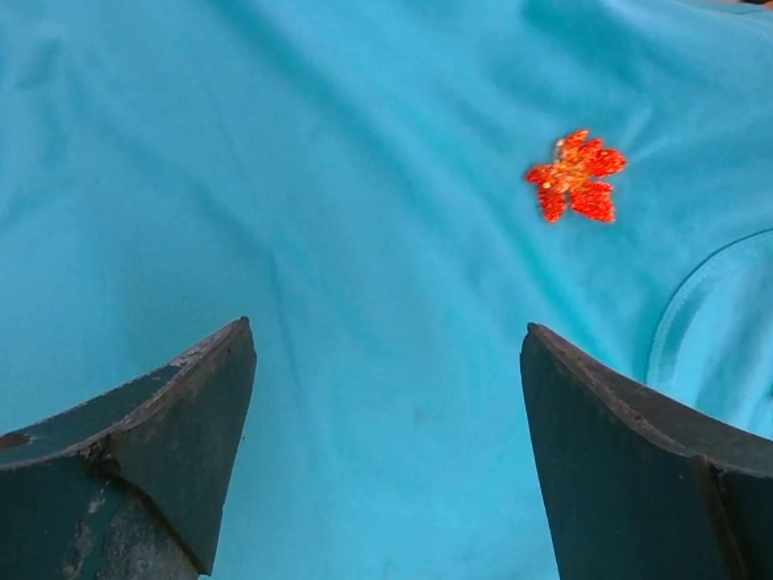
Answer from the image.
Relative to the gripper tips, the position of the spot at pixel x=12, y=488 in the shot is lower.
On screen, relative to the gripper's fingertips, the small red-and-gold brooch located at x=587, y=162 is higher.
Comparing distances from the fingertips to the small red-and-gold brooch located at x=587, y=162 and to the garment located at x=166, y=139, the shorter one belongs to the garment.
